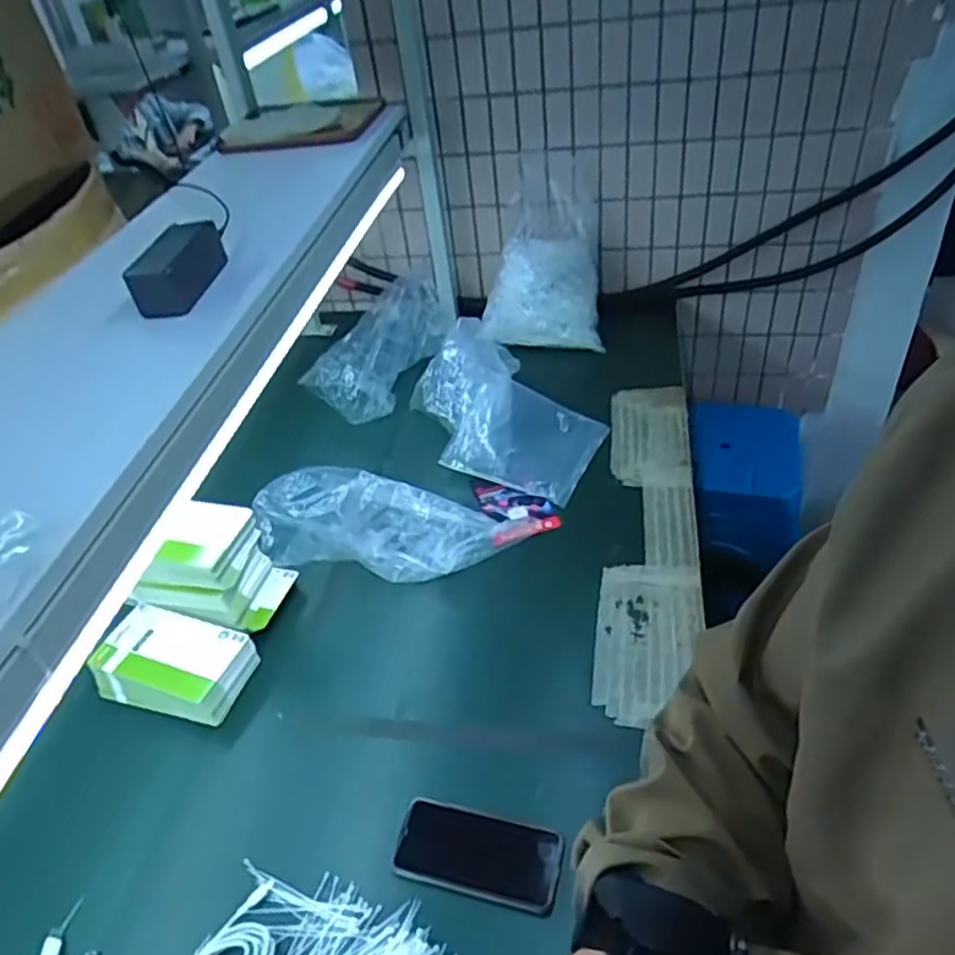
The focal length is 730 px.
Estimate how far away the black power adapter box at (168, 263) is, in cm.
78.2
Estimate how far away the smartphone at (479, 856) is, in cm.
73.1
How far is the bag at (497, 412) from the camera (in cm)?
123.7
